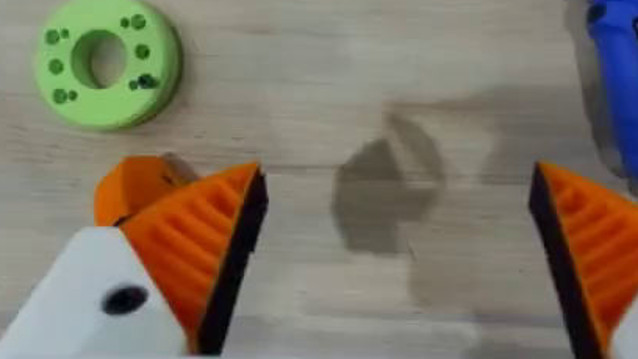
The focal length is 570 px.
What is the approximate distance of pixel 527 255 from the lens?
35.6cm

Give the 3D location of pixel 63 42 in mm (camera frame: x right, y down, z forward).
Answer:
(-162, -88, 383)

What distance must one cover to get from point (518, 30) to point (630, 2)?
0.070 meters

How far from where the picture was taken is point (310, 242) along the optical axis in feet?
1.253

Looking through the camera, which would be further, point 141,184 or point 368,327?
point 368,327

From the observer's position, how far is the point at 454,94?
0.358 m

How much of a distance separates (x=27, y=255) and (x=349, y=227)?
0.221 m

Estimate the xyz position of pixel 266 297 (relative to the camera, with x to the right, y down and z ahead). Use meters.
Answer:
(-0.033, 0.077, 0.390)

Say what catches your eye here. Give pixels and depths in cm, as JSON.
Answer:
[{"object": "screwdriver", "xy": [632, 21], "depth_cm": 29.7}]

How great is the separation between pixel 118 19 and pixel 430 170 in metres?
0.222

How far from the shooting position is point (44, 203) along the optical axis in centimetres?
41.5

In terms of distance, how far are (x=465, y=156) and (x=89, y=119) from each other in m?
0.240

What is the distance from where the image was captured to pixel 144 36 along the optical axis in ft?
1.220

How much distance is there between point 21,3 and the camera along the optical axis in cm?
40.9

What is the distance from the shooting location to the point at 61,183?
411 mm

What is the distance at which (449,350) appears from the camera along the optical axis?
369mm

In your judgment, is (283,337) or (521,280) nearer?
(521,280)

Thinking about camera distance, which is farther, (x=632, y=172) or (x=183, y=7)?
(x=183, y=7)
